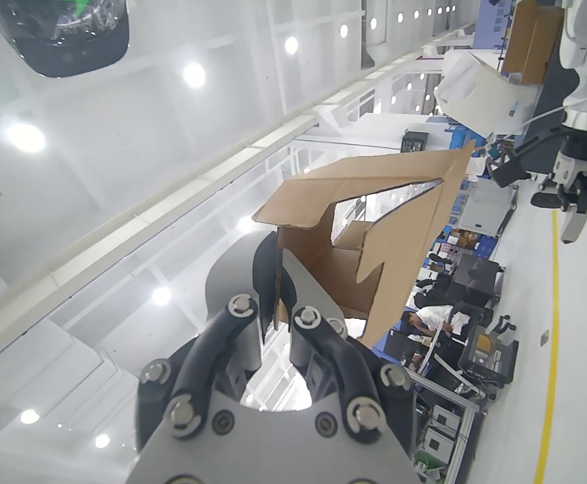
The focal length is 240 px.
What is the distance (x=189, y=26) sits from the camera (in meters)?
4.088

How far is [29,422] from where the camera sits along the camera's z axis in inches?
125.43

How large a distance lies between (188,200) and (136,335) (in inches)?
124.67

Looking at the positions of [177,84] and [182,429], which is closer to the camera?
[182,429]

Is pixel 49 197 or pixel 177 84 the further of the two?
pixel 177 84

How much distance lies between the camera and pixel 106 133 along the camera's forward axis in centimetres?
380.5

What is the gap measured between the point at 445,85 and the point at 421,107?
7.678m

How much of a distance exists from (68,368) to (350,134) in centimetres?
837.5

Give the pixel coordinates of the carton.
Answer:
(364, 227)

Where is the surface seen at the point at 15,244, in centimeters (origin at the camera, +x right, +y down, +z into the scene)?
(-443.0, 1.1, 329.4)

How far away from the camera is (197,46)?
14.229ft

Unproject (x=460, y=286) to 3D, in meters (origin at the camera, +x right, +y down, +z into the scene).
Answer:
(2.615, 0.698, 3.869)

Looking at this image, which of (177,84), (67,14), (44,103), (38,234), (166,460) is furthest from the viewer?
(177,84)

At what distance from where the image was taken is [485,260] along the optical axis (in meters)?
4.134

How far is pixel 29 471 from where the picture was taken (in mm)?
2983

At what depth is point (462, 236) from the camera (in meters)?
6.341

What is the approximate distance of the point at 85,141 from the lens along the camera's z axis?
363.8cm

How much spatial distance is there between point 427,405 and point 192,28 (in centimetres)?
687.2
